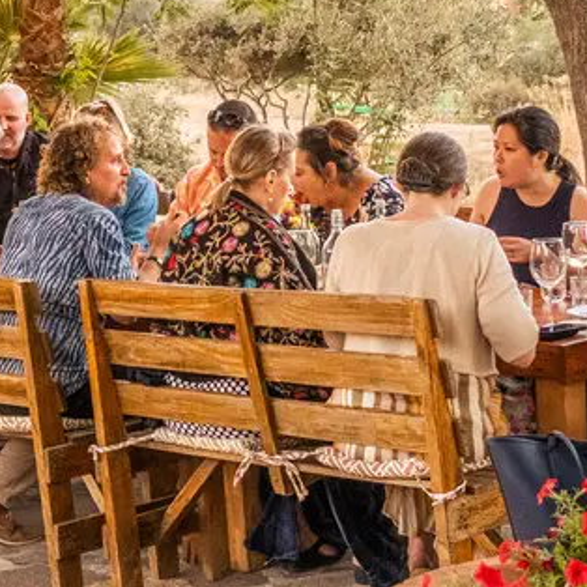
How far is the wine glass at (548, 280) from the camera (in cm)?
418.0
